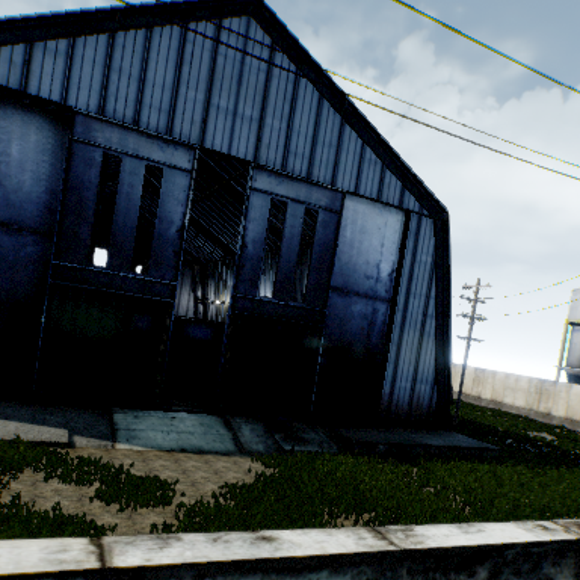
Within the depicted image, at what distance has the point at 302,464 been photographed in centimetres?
1588

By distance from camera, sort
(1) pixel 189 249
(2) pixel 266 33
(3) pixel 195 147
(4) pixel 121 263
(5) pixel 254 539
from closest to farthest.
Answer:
(5) pixel 254 539, (4) pixel 121 263, (3) pixel 195 147, (2) pixel 266 33, (1) pixel 189 249

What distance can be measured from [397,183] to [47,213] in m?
15.6

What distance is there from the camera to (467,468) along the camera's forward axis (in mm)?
18739

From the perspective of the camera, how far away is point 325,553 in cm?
179

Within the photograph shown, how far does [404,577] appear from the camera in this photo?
1961 millimetres

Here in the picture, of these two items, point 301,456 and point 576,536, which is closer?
point 576,536

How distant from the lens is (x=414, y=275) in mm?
24543

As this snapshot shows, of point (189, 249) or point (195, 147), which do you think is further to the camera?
point (189, 249)

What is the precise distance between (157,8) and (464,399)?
43600mm

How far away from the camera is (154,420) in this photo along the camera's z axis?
17185 millimetres

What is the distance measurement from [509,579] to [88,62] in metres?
20.1

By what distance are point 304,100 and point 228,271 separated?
34278 mm

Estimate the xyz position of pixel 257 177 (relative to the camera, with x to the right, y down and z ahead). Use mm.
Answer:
(-1402, -4582, 20631)

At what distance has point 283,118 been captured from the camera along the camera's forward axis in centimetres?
2138

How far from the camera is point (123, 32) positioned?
18.5 metres

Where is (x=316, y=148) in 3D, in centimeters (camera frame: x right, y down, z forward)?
(110, -609, 2208)

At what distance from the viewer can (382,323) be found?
2368cm

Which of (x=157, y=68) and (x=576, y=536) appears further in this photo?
(x=157, y=68)

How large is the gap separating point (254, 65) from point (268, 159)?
3.71 meters

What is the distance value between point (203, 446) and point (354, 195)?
13.2 meters

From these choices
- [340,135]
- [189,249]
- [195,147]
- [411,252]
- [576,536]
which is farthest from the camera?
[189,249]

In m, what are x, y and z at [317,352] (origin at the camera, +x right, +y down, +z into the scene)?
(1.24, 2.93, 21.96)
